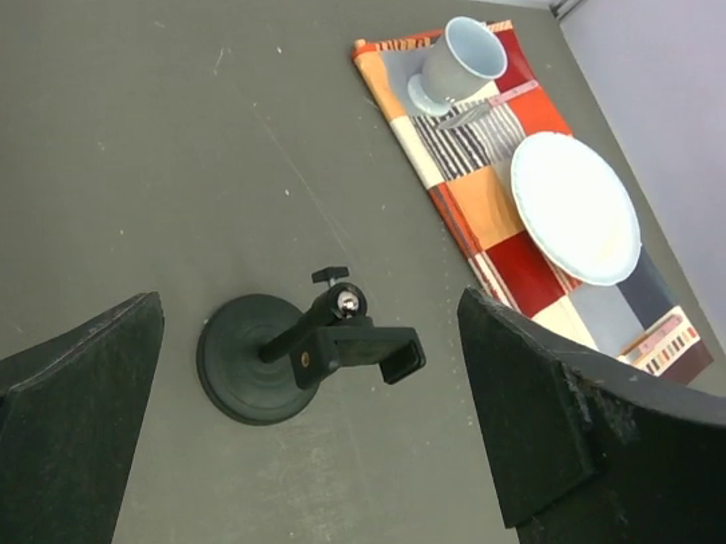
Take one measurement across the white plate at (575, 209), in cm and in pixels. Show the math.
True size: about 21.0 cm
Edge pixels: (528, 137), (624, 280)
Apparent size = sqrt((624 - 528)^2 + (280 - 137)^2) = 172 px
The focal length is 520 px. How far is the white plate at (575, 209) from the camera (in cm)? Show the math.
Distance from the camera = focal length * true size / apparent size = 520 * 21.0 / 172 = 63.5 cm
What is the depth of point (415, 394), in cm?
50.6
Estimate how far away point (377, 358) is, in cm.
31.3
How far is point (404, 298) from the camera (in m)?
0.544
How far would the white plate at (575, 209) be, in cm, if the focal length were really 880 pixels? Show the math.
Distance from the camera = focal length * true size / apparent size = 880 * 21.0 / 172 = 107.4 cm
